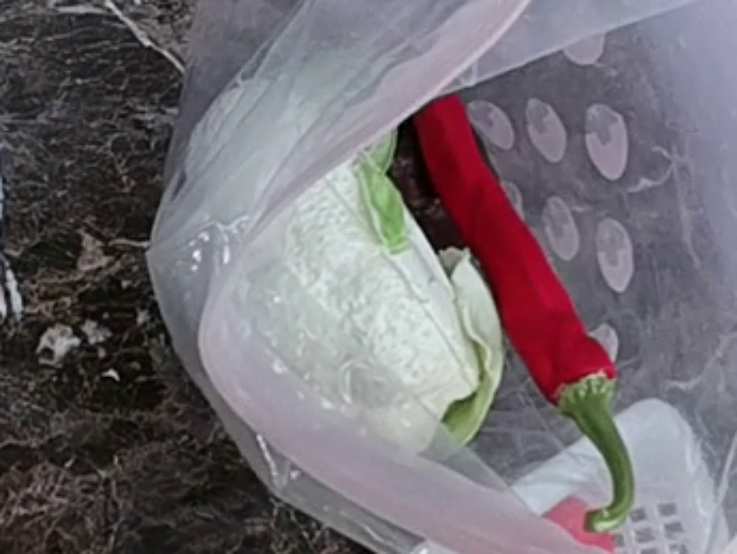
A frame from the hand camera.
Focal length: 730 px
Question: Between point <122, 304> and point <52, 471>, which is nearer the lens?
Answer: point <52, 471>

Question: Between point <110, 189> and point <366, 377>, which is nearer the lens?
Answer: point <366, 377>

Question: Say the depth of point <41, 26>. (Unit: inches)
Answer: 10.4 inches

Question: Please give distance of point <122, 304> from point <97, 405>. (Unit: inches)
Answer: 1.5 inches

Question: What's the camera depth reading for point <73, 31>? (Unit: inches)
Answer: 10.8 inches

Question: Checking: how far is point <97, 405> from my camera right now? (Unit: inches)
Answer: 9.4 inches

